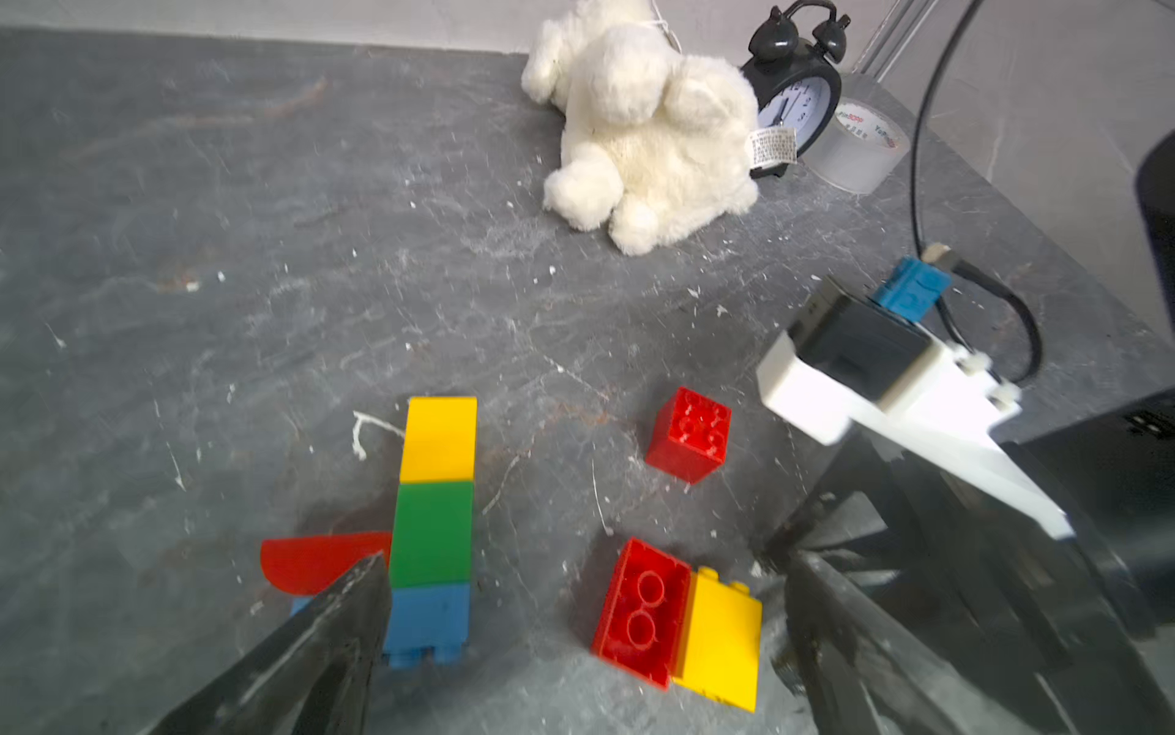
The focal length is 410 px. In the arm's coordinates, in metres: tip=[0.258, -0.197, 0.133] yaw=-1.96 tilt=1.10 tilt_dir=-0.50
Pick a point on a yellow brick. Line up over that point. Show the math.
Yellow brick: pixel (716, 667)
Going straight down, the gripper lands at: (532, 624)
Gap right in the picture: about 0.074 m
Gap up in the picture: about -0.016 m
Picture right, in the arm's axes = (cos(yaw), sin(yaw)) = (cos(-1.96), sin(-1.96)) = (-0.379, -0.925)
Picture up, in the arm's axes = (-sin(yaw), cos(yaw)) = (0.925, -0.379)
Move = gap right * picture right + gap up * picture up = 0.074 * (-0.379, -0.925) + (-0.016) * (0.925, -0.379) = (-0.043, -0.062) m
Target = tip + move = (0.258, -0.197) + (-0.043, -0.062) = (0.215, -0.259) m
Distance to move = sqrt((-0.043)^2 + (-0.062)^2) = 0.075 m
Lined up before moving (within 0.02 m)? 0.075 >= 0.02, so no
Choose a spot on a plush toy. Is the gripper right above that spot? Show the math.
Plush toy: pixel (658, 111)
Going straight down, the gripper lands at: (532, 624)
Gap right in the picture: about 0.053 m
Gap up in the picture: about 0.261 m
Picture right, in the arm's axes = (cos(yaw), sin(yaw)) = (cos(-1.96), sin(-1.96)) = (-0.379, -0.925)
Picture up, in the arm's axes = (-sin(yaw), cos(yaw)) = (0.925, -0.379)
Move = gap right * picture right + gap up * picture up = 0.053 * (-0.379, -0.925) + 0.261 * (0.925, -0.379) = (0.221, -0.148) m
Target = tip + move = (0.258, -0.197) + (0.221, -0.148) = (0.479, -0.345) m
Distance to move = sqrt(0.221^2 + (-0.148)^2) = 0.266 m
Lined up (within 0.02 m)? 0.266 >= 0.02, so no
